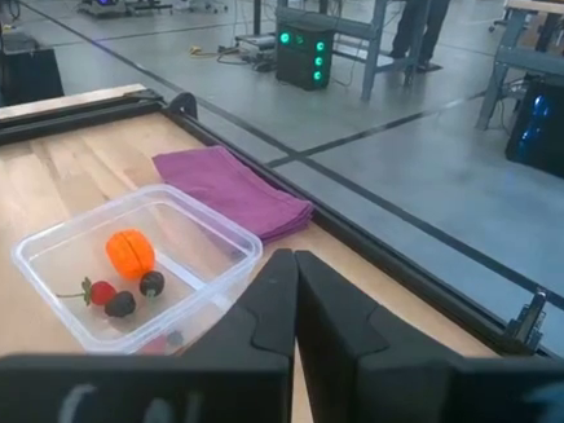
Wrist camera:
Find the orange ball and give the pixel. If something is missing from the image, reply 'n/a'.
(131, 250)
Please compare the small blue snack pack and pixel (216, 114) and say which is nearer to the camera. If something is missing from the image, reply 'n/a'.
n/a
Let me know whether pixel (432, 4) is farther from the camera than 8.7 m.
nope
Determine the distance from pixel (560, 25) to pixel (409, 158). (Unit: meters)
1.25 m
